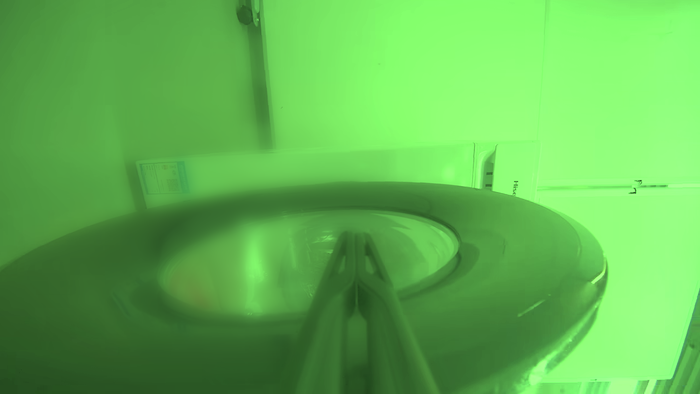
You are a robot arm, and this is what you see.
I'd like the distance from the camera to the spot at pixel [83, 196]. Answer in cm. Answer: 50.0
